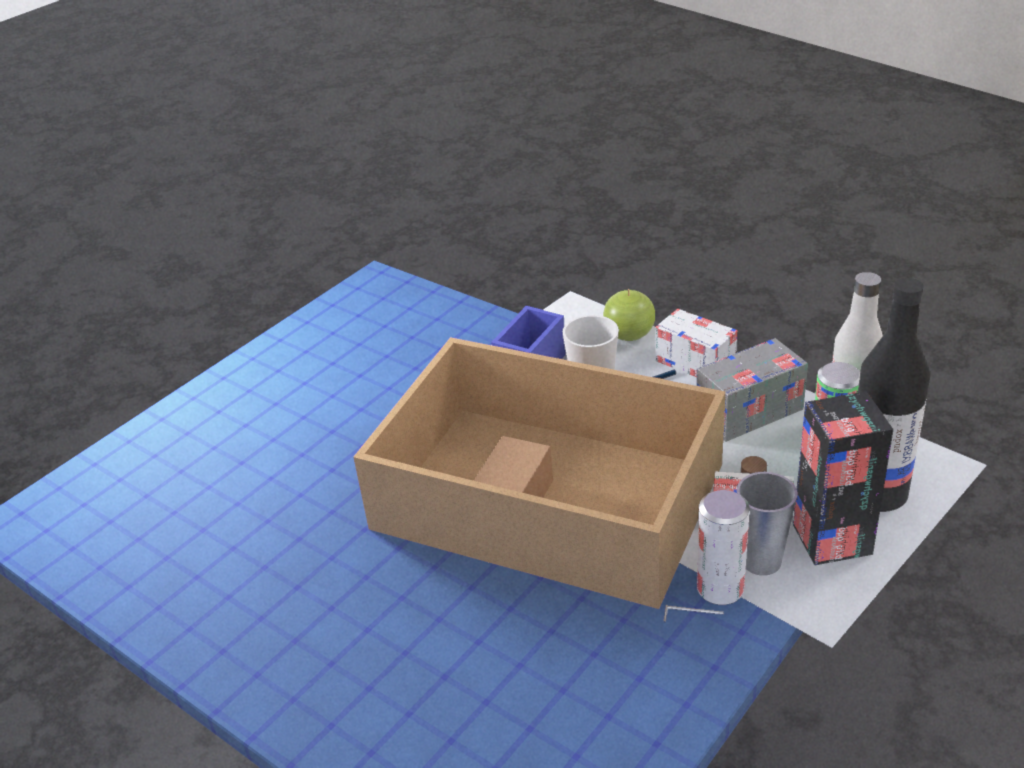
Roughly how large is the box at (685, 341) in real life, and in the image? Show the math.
True span ≈ 10.7 cm
Opposite edges: (655, 331), (724, 356)
Span in the image = sqrt((724 - 655)^2 + (356 - 331)^2) = 73 px
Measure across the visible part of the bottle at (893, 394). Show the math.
True span ≈ 7.3 cm
Opposite edges: (858, 388), (925, 400)
Span in the image = sqrt((925 - 858)^2 + (400 - 388)^2) = 68 px
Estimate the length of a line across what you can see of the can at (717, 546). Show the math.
True span ≈ 5.1 cm
Opposite edges: (698, 546), (746, 548)
Span in the image = sqrt((746 - 698)^2 + (548 - 546)^2) = 48 px
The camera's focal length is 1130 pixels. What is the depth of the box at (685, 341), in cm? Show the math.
Depth = focal length * true span / span in the image = 1130 * 10.7 / 73 = 165.6 cm
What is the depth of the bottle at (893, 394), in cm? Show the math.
Depth = focal length * true span / span in the image = 1130 * 7.3 / 68 = 121.3 cm
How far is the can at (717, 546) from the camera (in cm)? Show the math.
Depth = focal length * true span / span in the image = 1130 * 5.1 / 48 = 120.1 cm
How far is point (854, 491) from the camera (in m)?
1.25
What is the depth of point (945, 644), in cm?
200.1
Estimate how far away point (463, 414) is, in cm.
158.7
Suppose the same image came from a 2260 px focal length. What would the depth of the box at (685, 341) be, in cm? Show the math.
Depth = focal length * true span / span in the image = 2260 * 10.7 / 73 = 331.3 cm
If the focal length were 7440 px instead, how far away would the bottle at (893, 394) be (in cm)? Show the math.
Depth = focal length * true span / span in the image = 7440 * 7.3 / 68 = 798.7 cm
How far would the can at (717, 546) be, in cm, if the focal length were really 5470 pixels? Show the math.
Depth = focal length * true span / span in the image = 5470 * 5.1 / 48 = 581.2 cm
